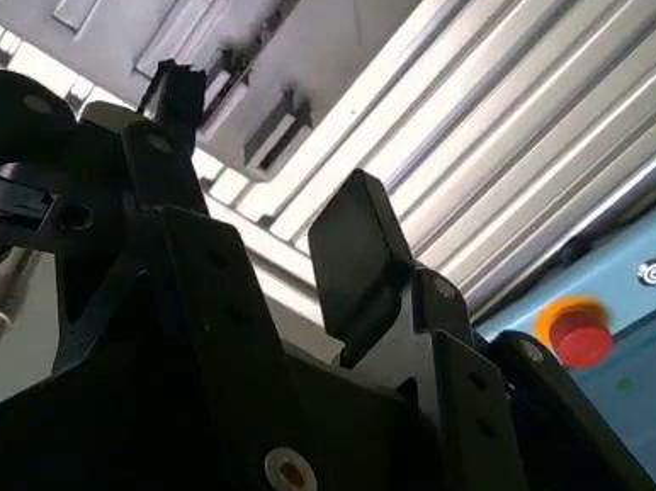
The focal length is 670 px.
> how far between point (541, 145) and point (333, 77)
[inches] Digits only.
4.6
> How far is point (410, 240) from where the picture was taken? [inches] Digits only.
15.0
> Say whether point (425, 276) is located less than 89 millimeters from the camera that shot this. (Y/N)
N.
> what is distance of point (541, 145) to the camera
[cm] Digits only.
35.5
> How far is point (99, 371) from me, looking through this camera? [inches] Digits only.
2.9
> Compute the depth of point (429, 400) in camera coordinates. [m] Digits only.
0.092
